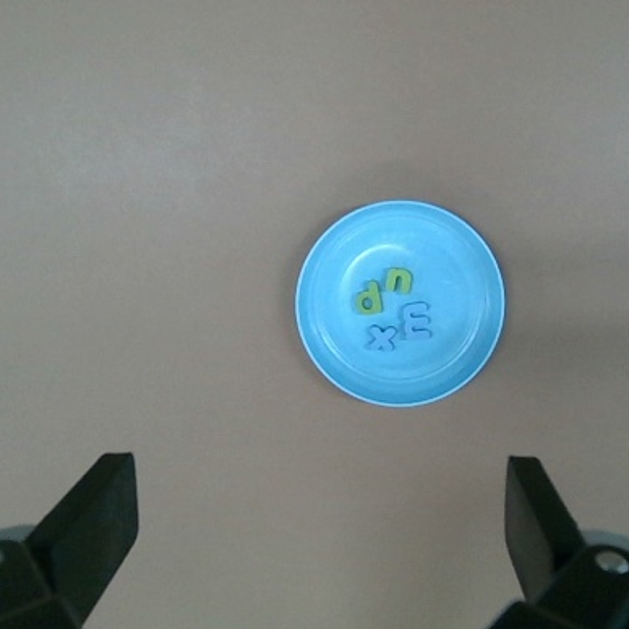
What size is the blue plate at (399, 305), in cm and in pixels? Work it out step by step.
Physical size: about 19.9 cm
Edges: (295, 303), (503, 303)
Apparent size = 503 - 295 = 208 px
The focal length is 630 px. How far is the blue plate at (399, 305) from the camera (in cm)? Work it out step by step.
Distance from the camera = focal length * physical size / apparent size = 630 * 19.9 / 208 = 60.3 cm
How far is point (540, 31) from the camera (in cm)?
60.3
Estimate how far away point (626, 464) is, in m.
0.640
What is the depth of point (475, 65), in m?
0.606
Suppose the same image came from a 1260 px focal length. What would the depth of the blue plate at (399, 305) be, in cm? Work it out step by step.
Distance from the camera = focal length * physical size / apparent size = 1260 * 19.9 / 208 = 120.5 cm
